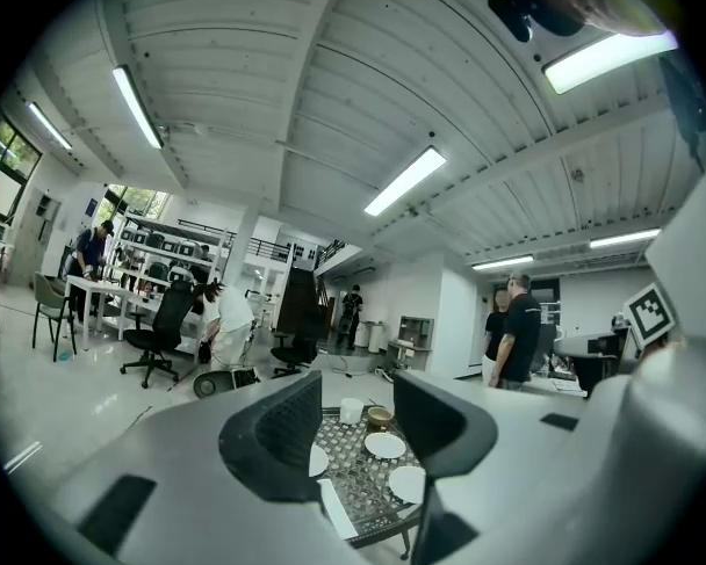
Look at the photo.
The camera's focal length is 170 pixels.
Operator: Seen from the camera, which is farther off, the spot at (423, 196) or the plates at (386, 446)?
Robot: The spot at (423, 196).
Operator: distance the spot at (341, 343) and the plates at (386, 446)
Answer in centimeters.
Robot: Around 434.5 centimeters.
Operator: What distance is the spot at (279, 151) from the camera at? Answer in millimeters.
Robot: Around 1605 millimeters.
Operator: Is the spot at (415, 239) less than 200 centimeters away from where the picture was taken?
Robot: No.
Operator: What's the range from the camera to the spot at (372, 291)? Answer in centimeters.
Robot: Around 553.3 centimeters.
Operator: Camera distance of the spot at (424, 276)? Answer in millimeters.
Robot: Around 3730 millimeters.
